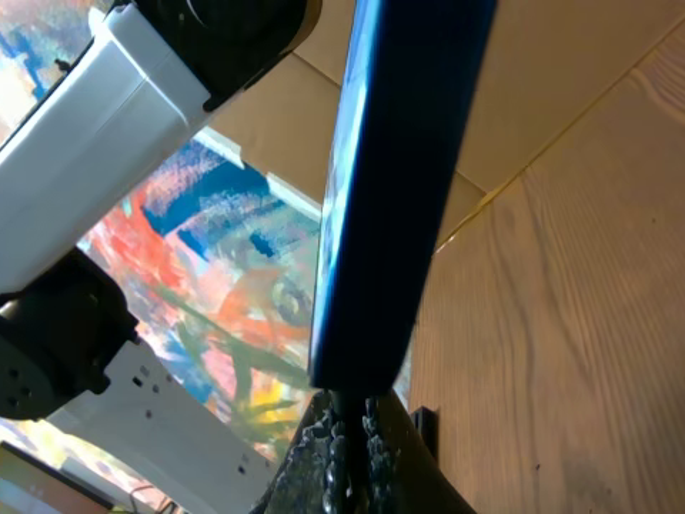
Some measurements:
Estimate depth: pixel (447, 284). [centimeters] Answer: About 74.6 centimeters from the camera.
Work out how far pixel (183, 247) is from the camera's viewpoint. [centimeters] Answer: The depth is 99.7 centimeters.
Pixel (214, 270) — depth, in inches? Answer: It's about 40.1 inches away.
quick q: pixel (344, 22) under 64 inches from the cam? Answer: yes
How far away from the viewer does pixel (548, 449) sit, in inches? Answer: About 15.6 inches from the camera.
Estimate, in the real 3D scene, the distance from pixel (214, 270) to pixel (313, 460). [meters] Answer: About 0.990 meters, straight-line.
